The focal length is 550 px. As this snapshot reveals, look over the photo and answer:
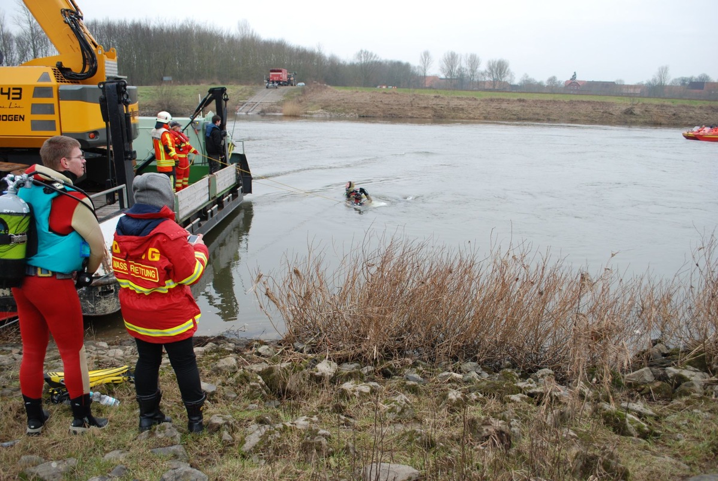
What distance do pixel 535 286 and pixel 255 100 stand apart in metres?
54.1

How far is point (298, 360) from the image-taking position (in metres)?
5.41

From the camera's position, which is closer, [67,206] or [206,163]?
[67,206]

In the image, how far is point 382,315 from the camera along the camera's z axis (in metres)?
5.64

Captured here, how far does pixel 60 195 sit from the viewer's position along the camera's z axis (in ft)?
10.8

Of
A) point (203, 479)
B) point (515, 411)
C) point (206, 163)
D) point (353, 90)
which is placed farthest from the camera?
point (353, 90)

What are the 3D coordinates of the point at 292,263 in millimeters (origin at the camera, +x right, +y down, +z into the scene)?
(-1097, 374, 9078)

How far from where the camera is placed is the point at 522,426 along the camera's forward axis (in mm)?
4035

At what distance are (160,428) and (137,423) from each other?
25 centimetres

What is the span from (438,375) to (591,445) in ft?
5.72

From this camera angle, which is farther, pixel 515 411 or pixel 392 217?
pixel 392 217

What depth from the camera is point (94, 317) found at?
24.0ft

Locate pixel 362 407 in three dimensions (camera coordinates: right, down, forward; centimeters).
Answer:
(3, 131, 434)

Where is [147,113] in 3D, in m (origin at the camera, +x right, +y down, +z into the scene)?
(-16.91, -10.14, 44.16)

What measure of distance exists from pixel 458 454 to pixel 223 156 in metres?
11.1

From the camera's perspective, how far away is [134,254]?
3.26 meters

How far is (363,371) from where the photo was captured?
5301 millimetres

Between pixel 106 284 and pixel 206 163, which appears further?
pixel 206 163

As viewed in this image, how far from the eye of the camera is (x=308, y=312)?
20.1ft

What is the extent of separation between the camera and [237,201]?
13.8 meters

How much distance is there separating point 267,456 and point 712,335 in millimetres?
4893

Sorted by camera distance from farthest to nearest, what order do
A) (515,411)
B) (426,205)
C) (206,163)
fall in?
(426,205) → (206,163) → (515,411)

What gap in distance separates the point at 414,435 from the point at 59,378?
274 centimetres
